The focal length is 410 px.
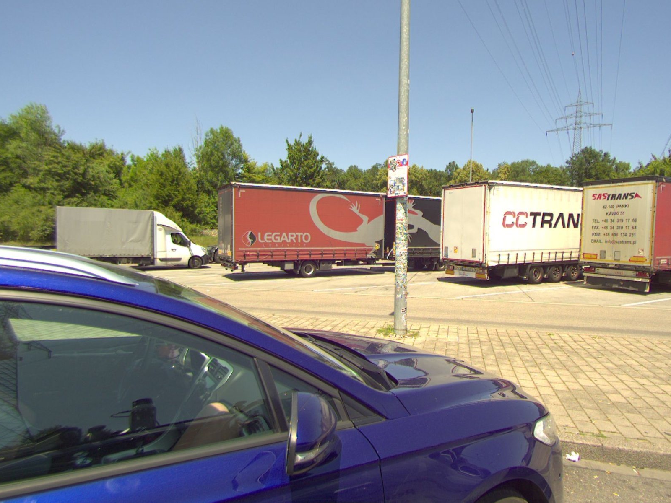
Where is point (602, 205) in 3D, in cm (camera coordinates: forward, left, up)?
(1528, -1004, 166)

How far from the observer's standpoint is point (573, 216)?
60.2 ft

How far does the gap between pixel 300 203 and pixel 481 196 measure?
785 cm

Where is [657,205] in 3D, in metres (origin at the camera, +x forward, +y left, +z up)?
(14.14, -11.28, 1.56)

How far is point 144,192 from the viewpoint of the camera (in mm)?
38667

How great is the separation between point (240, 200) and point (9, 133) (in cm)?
4377

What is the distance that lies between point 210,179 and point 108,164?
1228 cm

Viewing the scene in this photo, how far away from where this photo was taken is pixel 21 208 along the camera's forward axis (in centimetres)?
3518

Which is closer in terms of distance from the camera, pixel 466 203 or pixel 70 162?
pixel 466 203

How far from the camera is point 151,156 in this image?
42.6m

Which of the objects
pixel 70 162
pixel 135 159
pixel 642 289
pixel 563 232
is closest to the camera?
pixel 642 289

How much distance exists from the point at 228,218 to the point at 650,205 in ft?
51.4

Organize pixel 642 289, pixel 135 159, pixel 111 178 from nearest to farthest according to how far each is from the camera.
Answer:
pixel 642 289, pixel 111 178, pixel 135 159

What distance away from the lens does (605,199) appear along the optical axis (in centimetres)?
1519

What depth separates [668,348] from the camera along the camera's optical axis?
5666 millimetres

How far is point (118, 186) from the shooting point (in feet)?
129

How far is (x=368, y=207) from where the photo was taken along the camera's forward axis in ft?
67.6

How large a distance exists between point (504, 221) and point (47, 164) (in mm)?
38361

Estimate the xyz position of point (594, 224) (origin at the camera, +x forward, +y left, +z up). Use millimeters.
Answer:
(15571, -9943, 1019)

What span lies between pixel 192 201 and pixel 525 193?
29647 mm

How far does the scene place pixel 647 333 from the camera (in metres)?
7.27

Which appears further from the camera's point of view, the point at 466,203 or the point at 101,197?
the point at 101,197

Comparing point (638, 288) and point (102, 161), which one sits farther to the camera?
point (102, 161)
